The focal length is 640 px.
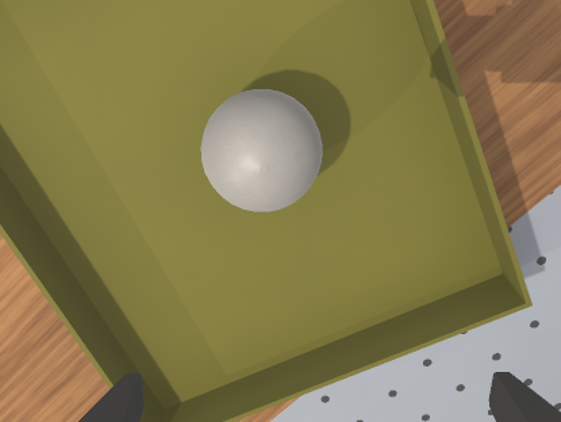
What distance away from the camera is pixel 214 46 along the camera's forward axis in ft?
1.034

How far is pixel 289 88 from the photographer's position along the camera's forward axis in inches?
12.75

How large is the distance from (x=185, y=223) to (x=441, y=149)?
0.460 feet

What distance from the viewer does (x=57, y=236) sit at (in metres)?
0.347

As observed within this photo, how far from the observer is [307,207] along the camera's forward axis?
1.139ft

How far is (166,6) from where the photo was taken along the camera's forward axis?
30.8 centimetres

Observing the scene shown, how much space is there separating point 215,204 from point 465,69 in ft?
0.473

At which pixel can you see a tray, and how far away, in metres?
(126, 195), 0.340 metres

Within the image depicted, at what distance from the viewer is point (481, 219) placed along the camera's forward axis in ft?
1.162

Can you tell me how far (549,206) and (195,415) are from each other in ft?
0.765

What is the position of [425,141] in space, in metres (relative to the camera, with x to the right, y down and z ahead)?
(0.075, -0.036, 0.337)

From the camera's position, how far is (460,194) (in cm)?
34.8

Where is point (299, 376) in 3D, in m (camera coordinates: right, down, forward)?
(0.011, 0.094, 0.362)

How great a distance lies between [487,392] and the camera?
0.401 meters

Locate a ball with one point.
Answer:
(261, 150)
